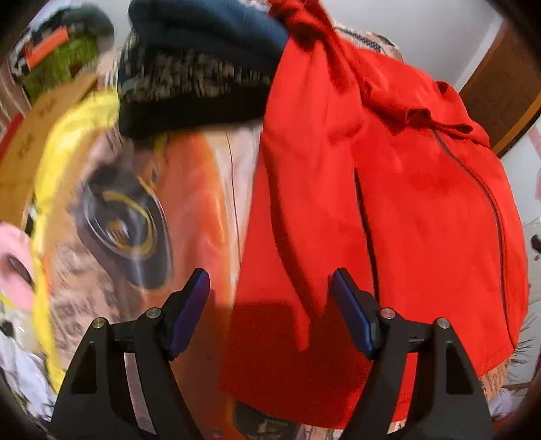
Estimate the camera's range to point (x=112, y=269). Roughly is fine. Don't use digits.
seventeen centimetres
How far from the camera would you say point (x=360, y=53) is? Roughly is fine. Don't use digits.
twenty-two centimetres
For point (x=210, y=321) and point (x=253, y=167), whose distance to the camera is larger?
point (x=253, y=167)
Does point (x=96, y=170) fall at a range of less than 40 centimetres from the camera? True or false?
true
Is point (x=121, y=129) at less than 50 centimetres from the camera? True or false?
true
